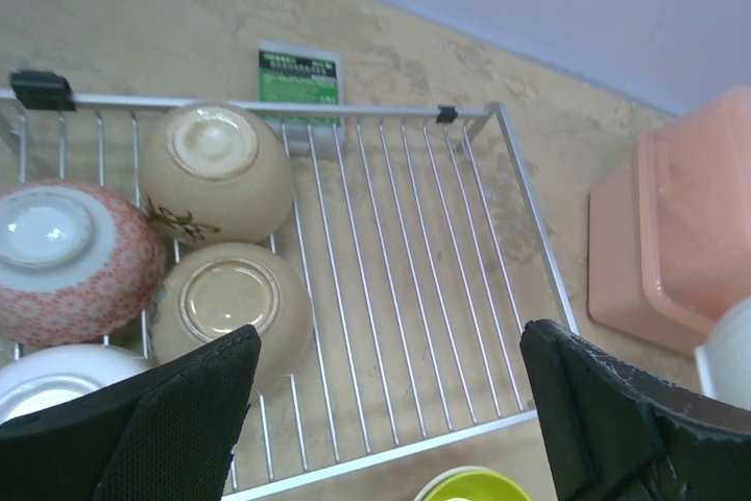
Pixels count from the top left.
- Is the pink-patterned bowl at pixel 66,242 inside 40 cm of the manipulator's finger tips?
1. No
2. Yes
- 2
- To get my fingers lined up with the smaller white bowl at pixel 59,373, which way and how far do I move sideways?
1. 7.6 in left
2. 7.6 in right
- 1
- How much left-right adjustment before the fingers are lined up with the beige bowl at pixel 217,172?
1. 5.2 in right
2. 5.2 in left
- 2
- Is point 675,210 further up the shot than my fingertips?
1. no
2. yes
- 2
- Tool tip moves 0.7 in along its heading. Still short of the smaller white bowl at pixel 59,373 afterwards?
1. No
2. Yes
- 2
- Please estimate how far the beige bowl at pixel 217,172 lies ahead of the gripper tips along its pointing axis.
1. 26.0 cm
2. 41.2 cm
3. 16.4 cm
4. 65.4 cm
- 3
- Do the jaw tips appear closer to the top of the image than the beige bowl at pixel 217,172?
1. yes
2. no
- 2
